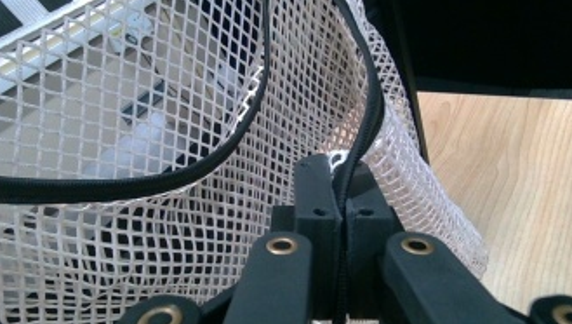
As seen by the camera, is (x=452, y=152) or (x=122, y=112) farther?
(x=452, y=152)

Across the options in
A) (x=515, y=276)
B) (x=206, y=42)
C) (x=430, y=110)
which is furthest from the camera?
(x=430, y=110)

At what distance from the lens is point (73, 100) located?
121 mm

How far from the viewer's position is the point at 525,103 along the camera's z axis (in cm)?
44.3

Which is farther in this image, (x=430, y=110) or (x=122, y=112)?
(x=430, y=110)

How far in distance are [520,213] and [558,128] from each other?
12.8cm

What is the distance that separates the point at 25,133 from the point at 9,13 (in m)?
0.034

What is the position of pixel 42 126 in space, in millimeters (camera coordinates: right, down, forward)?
(-75, -11, 115)

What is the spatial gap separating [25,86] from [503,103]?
19.31 inches

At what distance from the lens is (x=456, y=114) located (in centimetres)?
47.2

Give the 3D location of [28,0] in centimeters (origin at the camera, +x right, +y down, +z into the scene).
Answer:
(-7.2, -4.5, 10.6)

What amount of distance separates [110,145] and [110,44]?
0.034 metres

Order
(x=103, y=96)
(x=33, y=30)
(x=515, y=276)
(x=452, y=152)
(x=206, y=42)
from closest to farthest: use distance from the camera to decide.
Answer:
(x=33, y=30), (x=103, y=96), (x=206, y=42), (x=515, y=276), (x=452, y=152)

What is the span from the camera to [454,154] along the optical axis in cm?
42.3

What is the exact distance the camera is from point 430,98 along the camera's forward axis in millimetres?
514

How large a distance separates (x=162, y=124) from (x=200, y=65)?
29 millimetres

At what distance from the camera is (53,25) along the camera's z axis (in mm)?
111

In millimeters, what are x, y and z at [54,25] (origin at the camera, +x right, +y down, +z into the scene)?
(-68, -40, 111)

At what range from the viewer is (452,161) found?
416 mm

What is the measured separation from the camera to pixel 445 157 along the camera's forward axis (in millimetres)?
424

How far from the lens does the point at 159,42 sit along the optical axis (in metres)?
0.138

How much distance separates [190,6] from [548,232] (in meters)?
0.339
